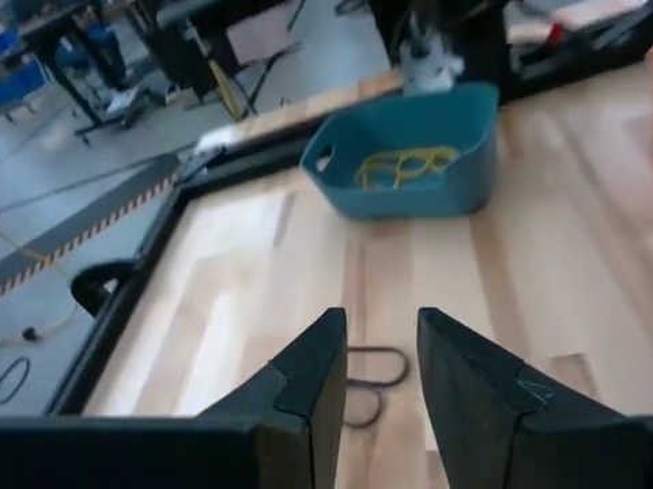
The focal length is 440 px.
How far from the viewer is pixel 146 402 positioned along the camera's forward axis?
1.083 ft

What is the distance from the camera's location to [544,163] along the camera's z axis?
34.2 cm

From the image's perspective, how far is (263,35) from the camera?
3.468 m

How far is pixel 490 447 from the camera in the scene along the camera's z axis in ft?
0.211

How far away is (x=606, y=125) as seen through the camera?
13.55 inches

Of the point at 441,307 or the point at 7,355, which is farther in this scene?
the point at 7,355

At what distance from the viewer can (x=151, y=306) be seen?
1.370 feet

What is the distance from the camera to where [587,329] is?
0.772 ft

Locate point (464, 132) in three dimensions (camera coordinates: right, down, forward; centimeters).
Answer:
(12.0, -9.8, 37.9)

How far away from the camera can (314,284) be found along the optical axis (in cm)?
34.9

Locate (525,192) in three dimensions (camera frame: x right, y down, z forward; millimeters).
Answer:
(151, -40, 327)

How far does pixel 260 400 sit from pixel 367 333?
238 mm

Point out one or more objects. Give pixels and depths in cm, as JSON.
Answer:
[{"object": "blue basket", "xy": [407, 151], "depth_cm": 42.2}]

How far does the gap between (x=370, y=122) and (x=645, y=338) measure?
28.9cm

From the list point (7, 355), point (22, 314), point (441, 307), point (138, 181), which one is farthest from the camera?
point (138, 181)

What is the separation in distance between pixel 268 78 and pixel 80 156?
184.3 cm

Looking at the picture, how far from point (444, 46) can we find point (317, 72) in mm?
2924

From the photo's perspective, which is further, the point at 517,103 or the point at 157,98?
the point at 157,98
